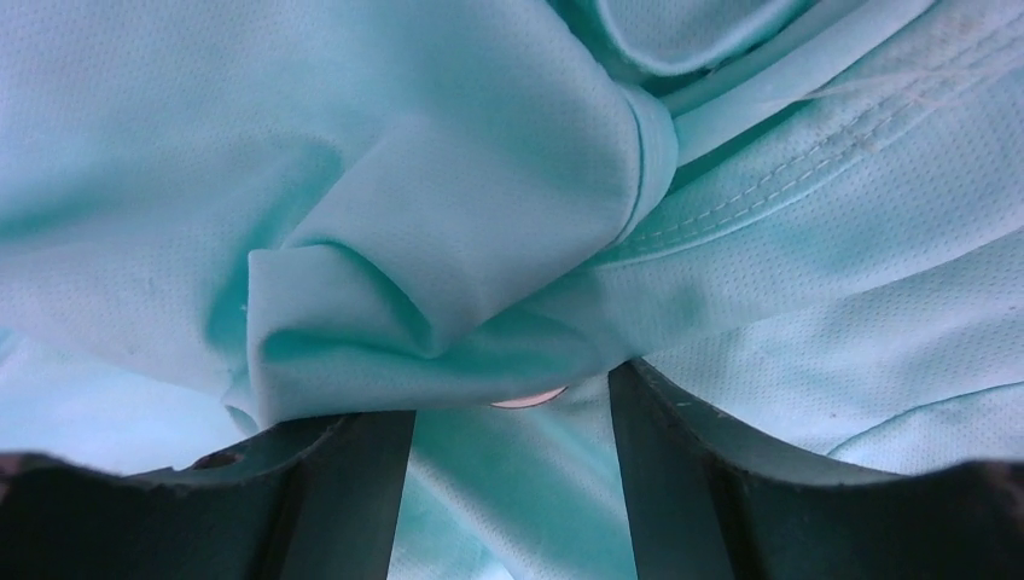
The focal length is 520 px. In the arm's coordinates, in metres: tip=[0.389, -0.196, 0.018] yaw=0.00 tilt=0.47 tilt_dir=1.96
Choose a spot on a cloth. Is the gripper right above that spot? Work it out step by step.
Cloth: at (364, 204)
Spot straight below the gripper: (513, 356)
Gap right in the image ≈ -0.023 m
Gap up in the image ≈ 0.053 m
Image right, in the arm's axes = (cos(yaw), sin(yaw)) = (cos(0.00), sin(0.00)) = (1.000, 0.000)
Image up, in the arm's axes = (-sin(yaw), cos(yaw)) = (0.000, 1.000)
Move = gap right * image right + gap up * image up = -0.023 * (1.000, 0.000) + 0.053 * (0.000, 1.000) = (-0.023, 0.053) m
Target = tip + move = (0.389, -0.196) + (-0.023, 0.053) = (0.366, -0.143) m
Distance to move = sqrt((-0.023)^2 + 0.053^2) = 0.058 m
Lined up (within 0.02 m)? 0.058 >= 0.02, so no
